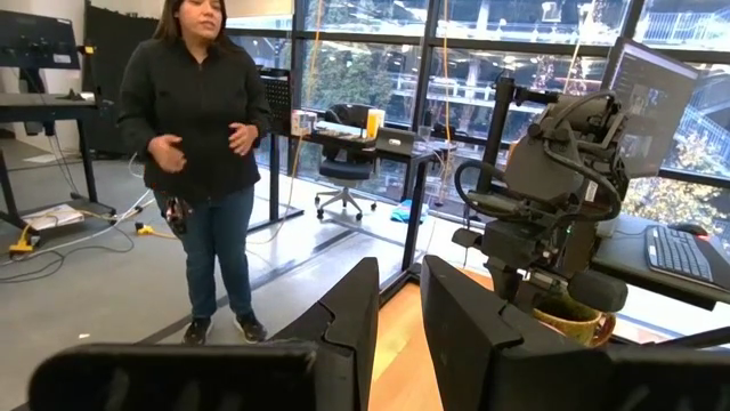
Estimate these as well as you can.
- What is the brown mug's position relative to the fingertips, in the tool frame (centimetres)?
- 23.4 centimeters to the right; 21.0 centimeters down; 25.4 centimeters forward
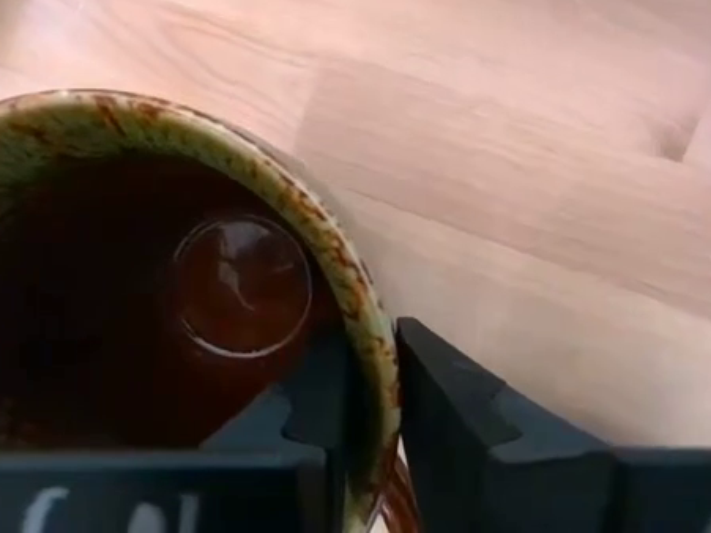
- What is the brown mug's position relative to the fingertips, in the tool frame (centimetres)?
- 7.6 centimeters to the left; 2.5 centimeters up; 1.1 centimeters forward
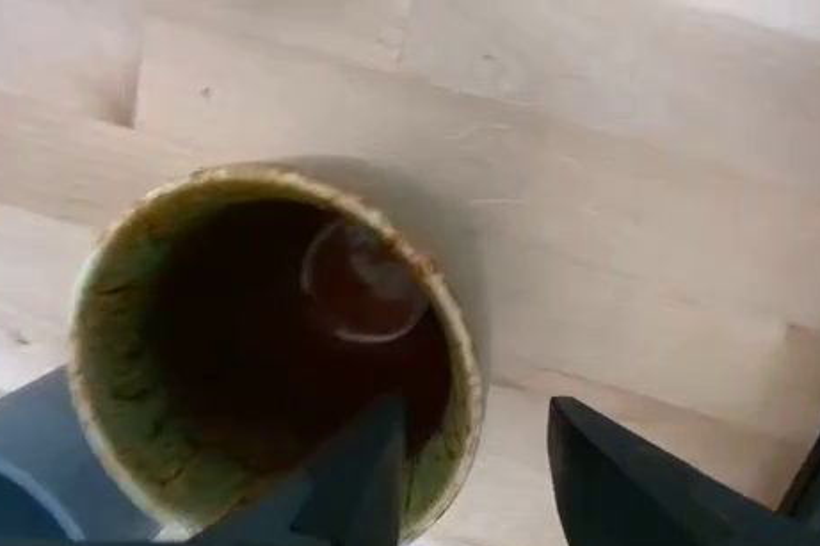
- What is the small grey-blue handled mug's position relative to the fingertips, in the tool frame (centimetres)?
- 12.8 centimeters to the left; 6.0 centimeters down; 5.2 centimeters forward
